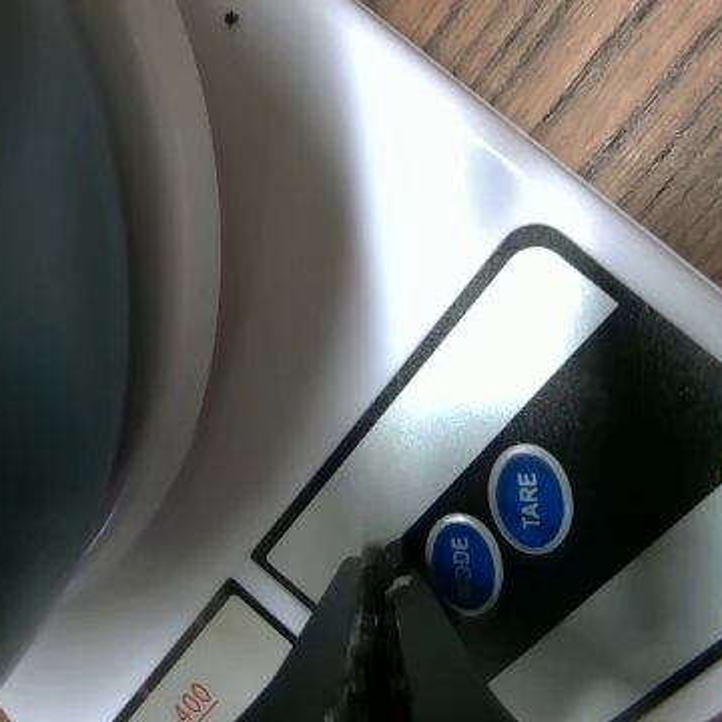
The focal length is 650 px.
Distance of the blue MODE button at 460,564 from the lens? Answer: Around 9.2 cm.
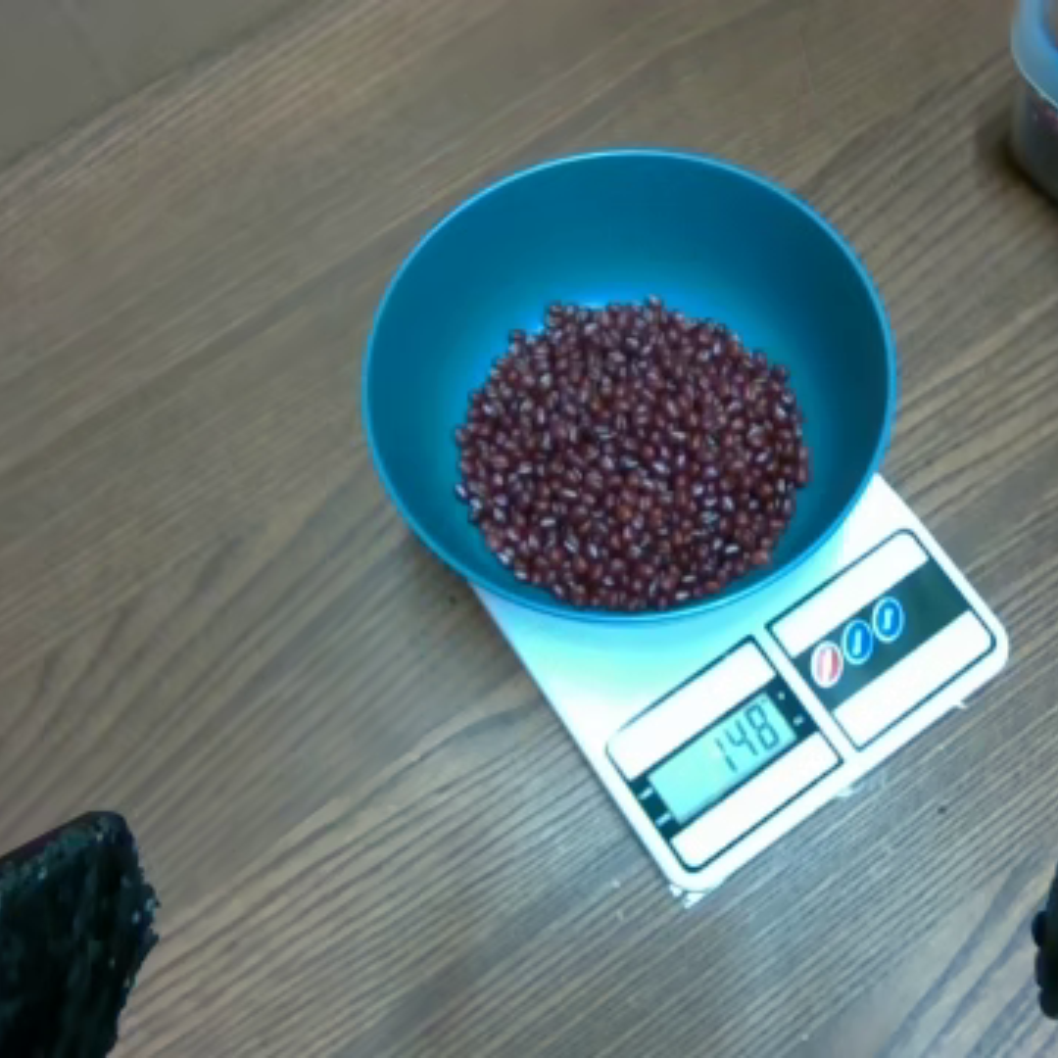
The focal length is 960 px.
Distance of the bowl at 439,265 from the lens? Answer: Around 32.7 cm.
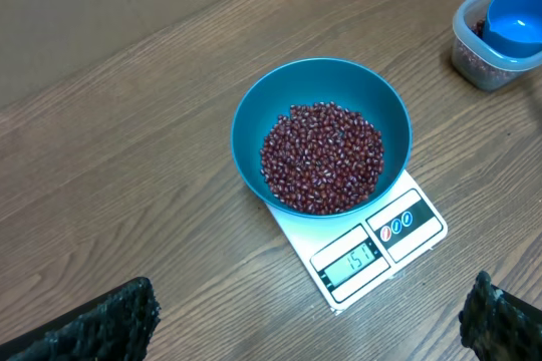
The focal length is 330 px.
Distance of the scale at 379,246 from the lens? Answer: Around 34.5 cm.
